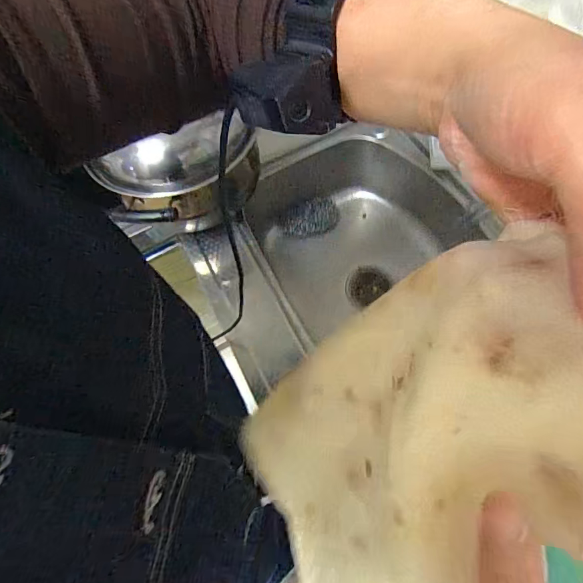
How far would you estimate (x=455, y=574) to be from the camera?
0.17 metres

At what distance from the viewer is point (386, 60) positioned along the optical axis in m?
0.17

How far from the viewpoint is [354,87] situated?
19.4cm

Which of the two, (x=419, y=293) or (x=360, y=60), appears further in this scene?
(x=360, y=60)

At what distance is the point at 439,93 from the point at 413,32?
0.03 metres

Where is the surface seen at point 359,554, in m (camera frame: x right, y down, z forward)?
(0.033, 0.120, 0.207)

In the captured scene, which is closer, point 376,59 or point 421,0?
point 421,0

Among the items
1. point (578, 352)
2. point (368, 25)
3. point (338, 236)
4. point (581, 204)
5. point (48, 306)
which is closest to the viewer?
point (581, 204)

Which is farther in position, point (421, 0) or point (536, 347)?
point (421, 0)

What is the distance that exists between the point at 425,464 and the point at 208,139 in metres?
0.56

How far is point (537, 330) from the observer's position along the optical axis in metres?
0.12

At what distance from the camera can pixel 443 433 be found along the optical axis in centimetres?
16.1

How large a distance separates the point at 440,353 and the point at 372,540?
106mm

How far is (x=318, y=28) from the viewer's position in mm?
188

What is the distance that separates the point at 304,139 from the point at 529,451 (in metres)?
0.72

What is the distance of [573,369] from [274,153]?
2.488ft

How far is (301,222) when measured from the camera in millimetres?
917

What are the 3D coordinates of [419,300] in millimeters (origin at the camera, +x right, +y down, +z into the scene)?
(49, 3, 155)

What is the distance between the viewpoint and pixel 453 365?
0.14 meters

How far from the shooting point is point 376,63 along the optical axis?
17.4 cm

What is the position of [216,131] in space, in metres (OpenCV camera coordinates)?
(-0.113, -0.246, 0.612)

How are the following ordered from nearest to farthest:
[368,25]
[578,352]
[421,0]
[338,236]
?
1. [578,352]
2. [421,0]
3. [368,25]
4. [338,236]

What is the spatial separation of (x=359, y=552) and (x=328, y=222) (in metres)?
0.76
